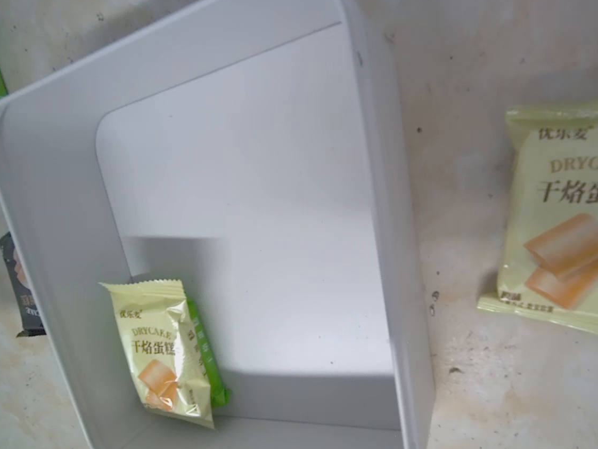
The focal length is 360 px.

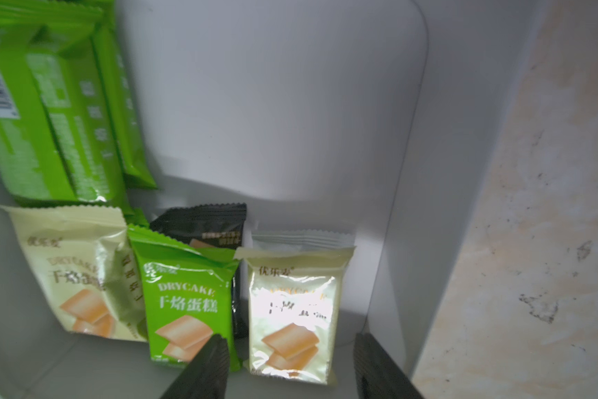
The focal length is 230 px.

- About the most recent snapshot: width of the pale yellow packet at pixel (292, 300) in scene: 4.1 centimeters.
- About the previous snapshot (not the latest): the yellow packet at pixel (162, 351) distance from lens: 19.4 centimeters.
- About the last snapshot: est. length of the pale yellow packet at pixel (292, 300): 6.3 centimeters.
